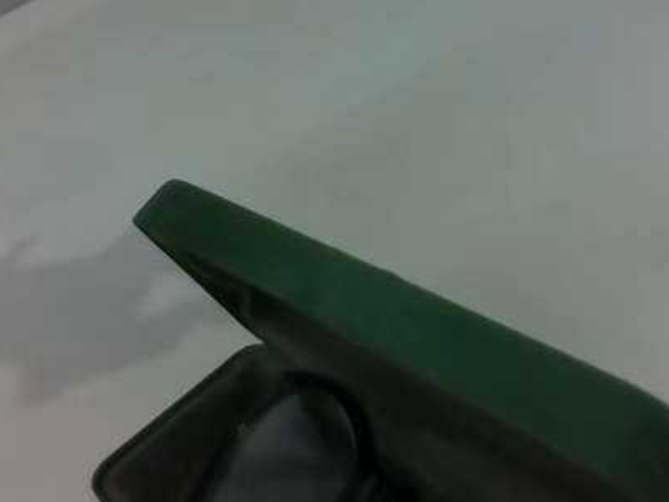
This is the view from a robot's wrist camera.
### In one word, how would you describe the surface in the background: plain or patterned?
Plain

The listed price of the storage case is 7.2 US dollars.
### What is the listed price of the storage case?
7.2 US dollars

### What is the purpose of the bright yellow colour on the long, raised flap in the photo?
The flap is green, not yellow.

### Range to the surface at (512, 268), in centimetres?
33 cm.

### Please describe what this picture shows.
The picture shows a dark object with a raised green flap and a rounded shape beneath it, set against a plain, pale surface with a soft shadow on the left.

